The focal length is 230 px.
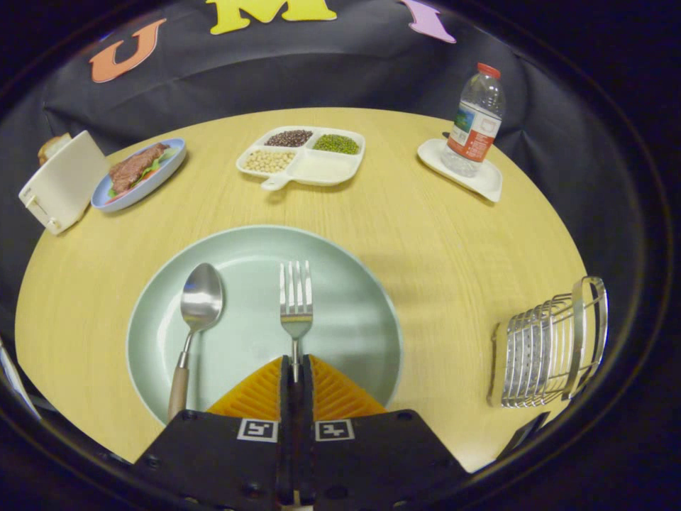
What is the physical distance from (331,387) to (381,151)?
35.3 centimetres

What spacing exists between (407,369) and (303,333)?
8.7 centimetres

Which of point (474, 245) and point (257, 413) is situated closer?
point (257, 413)

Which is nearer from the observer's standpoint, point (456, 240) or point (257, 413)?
point (257, 413)

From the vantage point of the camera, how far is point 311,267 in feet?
0.612

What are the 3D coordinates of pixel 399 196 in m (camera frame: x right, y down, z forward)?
(0.072, -0.080, 0.259)

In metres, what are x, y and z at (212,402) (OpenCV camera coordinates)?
(-0.088, 0.126, 0.113)

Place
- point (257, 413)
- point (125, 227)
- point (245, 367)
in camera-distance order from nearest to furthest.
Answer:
point (257, 413), point (245, 367), point (125, 227)

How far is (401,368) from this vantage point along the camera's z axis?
127 mm

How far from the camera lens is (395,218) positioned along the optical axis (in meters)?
0.237

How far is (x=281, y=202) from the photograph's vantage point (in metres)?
0.240

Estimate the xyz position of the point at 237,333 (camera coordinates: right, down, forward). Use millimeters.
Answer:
(-76, 69, 151)

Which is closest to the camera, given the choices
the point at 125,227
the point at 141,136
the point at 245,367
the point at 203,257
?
the point at 245,367

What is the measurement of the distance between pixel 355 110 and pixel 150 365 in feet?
2.136

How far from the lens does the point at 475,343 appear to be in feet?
0.529

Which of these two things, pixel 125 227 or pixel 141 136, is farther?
pixel 141 136

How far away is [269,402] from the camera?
7.9cm

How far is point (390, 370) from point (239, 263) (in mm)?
155

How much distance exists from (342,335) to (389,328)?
0.035 metres

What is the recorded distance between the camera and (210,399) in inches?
4.50

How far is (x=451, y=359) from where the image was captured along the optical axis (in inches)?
6.05

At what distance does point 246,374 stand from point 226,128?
0.517 metres

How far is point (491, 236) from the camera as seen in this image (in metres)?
0.236
